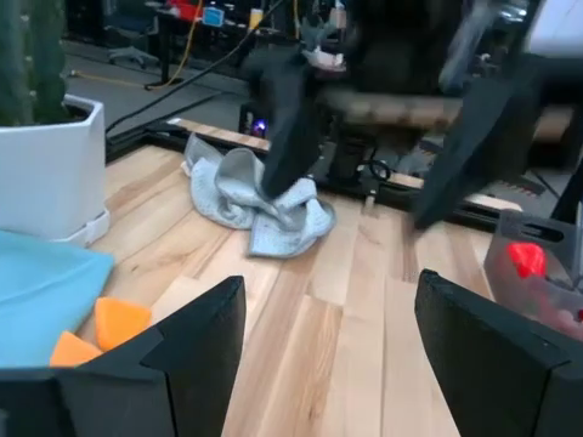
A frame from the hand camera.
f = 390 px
estimated depth of the spot at (x=96, y=182):
42 cm.
farthest of the spot at (x=89, y=294) and the spot at (x=508, y=268):
The spot at (x=508, y=268).
farther from viewpoint the spot at (x=30, y=21) vs the spot at (x=131, y=392):
The spot at (x=30, y=21).
distance from camera to the spot at (x=16, y=26):
32 cm.
the spot at (x=122, y=287) depth (from camera):
38 cm.
